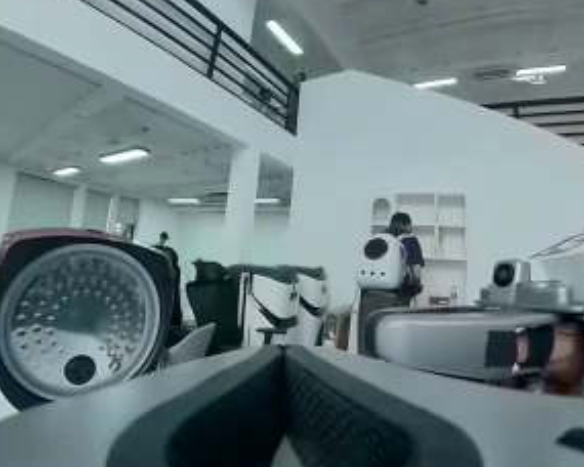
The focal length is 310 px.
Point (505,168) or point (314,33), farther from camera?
point (314,33)
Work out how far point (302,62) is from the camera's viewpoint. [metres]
6.37 meters
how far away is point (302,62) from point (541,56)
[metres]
5.48 meters
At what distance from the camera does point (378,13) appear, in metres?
5.25 meters
